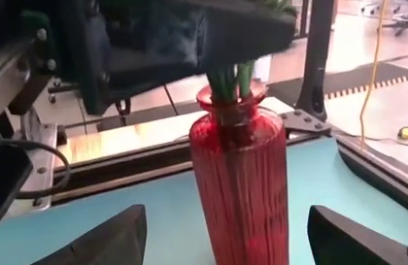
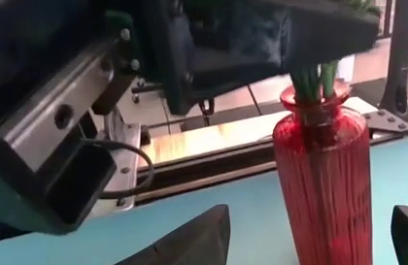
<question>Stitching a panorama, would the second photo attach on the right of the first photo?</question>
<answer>no</answer>
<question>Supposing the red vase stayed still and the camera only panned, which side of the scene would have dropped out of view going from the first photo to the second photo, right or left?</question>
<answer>right</answer>
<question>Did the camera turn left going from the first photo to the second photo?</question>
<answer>yes</answer>
